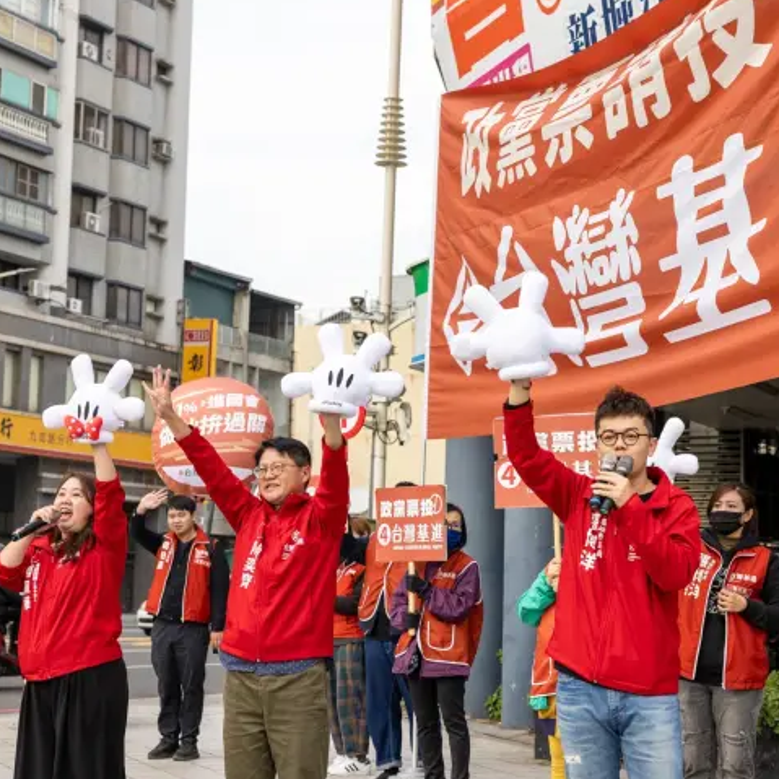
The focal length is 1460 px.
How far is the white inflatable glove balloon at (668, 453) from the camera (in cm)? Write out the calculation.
Endpoints: (673, 417), (673, 481)
Actual size ≈ 29.6 cm
Size in the image = 481 - 417 = 64 px
Distance = focal length · actual size / size in the image = 1460 · 29.6 / 64 = 675.2 cm
